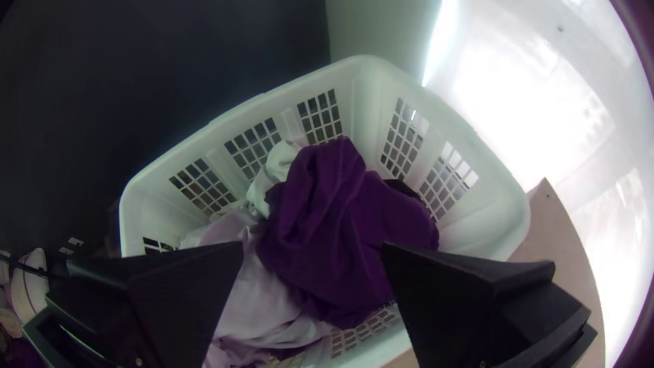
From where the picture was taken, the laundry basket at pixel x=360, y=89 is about 42.4 centimetres away.
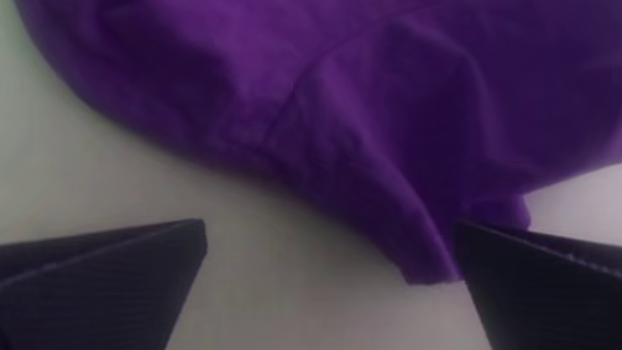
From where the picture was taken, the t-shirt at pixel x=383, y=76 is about 13.1 centimetres away.
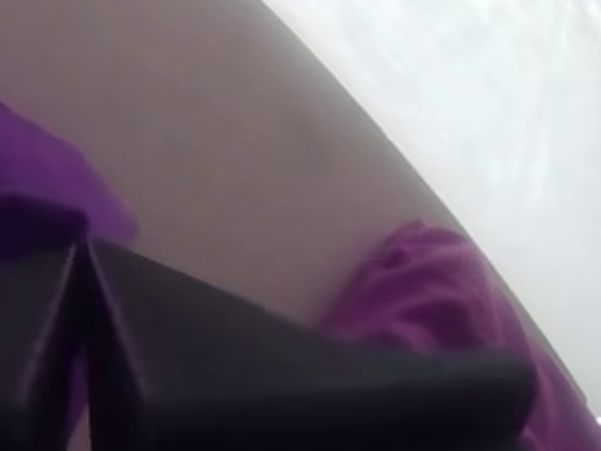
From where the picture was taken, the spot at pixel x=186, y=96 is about 26.7 centimetres away.
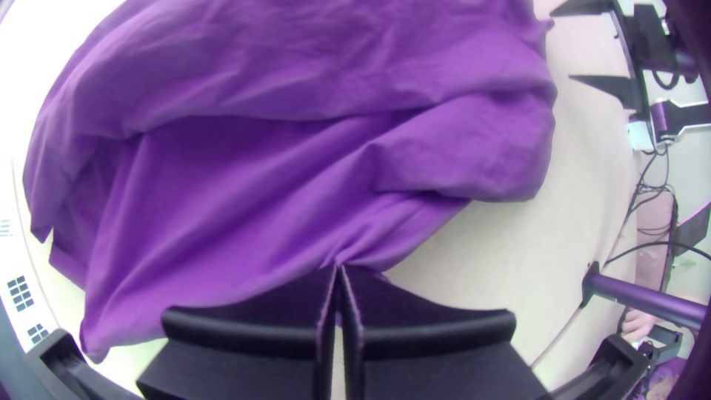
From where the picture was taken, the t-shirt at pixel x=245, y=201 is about 12.9 centimetres away.
